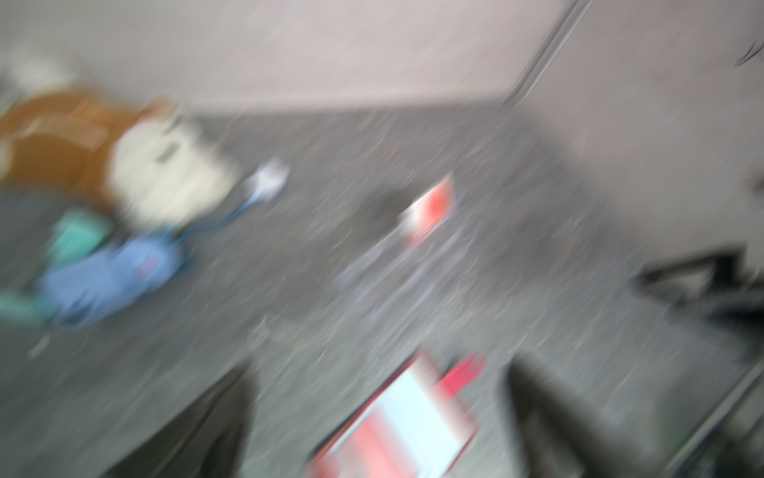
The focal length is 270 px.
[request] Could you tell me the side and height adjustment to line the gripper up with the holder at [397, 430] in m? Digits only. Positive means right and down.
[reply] (0.019, 0.233)
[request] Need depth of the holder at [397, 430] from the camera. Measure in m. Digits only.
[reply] 0.295
